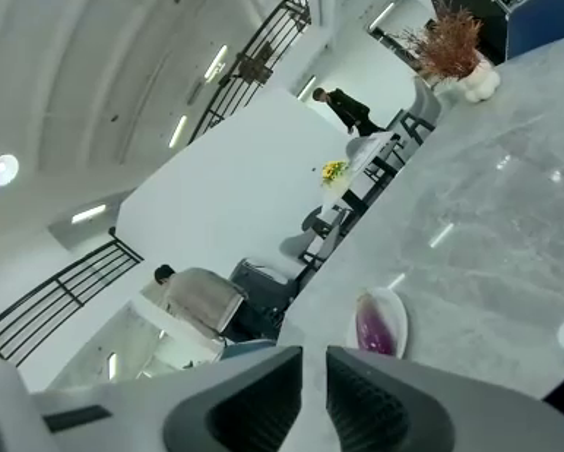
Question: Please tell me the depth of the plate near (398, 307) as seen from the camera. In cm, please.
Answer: approx. 30.1 cm

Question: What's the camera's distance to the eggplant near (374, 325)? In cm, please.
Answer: approx. 27.9 cm

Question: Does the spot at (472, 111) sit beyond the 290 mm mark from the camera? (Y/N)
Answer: Y

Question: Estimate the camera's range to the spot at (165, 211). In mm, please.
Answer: approx. 3901 mm

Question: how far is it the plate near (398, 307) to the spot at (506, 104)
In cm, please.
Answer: approx. 49.7 cm

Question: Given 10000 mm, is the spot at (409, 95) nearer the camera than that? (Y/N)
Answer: Y

